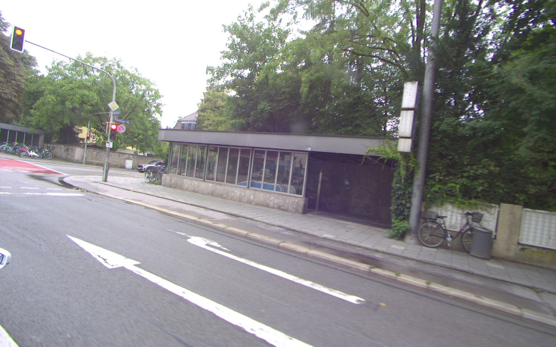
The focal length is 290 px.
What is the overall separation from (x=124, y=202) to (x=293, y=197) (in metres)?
6.17

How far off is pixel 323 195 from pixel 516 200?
8.47 meters

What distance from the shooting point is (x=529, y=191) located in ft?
24.8

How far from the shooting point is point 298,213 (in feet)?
36.9

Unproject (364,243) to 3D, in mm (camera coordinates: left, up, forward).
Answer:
(-2284, -1615, 7644)

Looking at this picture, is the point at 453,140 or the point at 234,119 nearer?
the point at 453,140

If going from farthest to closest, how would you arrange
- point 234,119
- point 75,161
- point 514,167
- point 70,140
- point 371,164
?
point 70,140 → point 75,161 → point 234,119 → point 371,164 → point 514,167

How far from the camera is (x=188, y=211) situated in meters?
9.46

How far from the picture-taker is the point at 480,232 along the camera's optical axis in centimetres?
739

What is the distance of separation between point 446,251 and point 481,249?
0.77m

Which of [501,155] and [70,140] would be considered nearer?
[501,155]

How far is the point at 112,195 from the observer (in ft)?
35.7

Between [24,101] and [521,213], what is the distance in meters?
51.2

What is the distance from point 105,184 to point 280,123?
955 cm

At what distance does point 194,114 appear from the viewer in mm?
61294

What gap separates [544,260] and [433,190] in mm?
2990

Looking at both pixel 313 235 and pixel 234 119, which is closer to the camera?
pixel 313 235

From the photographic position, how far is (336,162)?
48.9ft

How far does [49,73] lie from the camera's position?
3180 centimetres

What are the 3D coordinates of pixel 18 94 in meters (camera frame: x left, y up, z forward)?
(39.52, 12.59, 43.30)

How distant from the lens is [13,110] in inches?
1688

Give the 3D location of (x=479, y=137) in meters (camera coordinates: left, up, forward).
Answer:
(-5.52, 1.17, 7.89)

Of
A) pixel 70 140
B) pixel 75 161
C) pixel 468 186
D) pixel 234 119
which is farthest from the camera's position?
pixel 70 140
